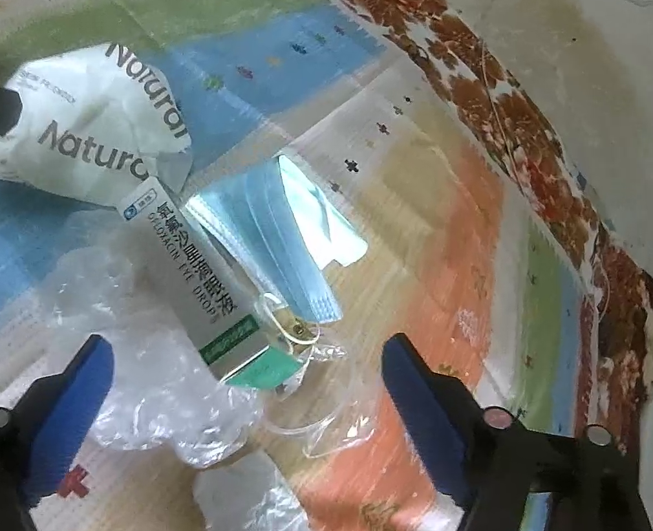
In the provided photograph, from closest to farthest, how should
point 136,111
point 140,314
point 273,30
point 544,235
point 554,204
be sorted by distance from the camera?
point 140,314, point 136,111, point 273,30, point 544,235, point 554,204

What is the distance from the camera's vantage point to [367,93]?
1.596 ft

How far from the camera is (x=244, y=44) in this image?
1.260ft

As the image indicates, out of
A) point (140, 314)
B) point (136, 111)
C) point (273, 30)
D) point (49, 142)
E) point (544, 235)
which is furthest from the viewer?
point (544, 235)

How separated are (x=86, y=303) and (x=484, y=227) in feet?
1.659

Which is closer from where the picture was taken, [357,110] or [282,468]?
[282,468]

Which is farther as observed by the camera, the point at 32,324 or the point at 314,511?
the point at 314,511

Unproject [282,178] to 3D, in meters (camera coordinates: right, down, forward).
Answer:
(-0.019, -0.038, 0.172)

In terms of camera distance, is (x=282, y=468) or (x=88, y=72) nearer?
(x=88, y=72)

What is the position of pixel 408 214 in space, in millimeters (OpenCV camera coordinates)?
(86, -51, 406)

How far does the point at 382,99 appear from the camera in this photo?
502mm

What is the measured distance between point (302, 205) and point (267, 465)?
0.146 metres

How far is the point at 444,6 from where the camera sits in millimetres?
820

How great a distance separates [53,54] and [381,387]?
376 millimetres

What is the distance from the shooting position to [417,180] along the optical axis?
1.487ft

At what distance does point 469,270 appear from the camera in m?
0.437

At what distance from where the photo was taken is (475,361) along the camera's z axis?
38.1 cm

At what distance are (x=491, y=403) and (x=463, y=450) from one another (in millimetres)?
353

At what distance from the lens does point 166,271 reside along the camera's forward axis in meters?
0.151

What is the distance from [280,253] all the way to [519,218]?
59.9 centimetres

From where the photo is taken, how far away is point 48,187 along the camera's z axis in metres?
0.188

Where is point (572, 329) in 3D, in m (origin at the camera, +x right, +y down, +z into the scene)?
(0.455, 0.121, 0.619)

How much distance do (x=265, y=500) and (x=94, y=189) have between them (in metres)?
0.208
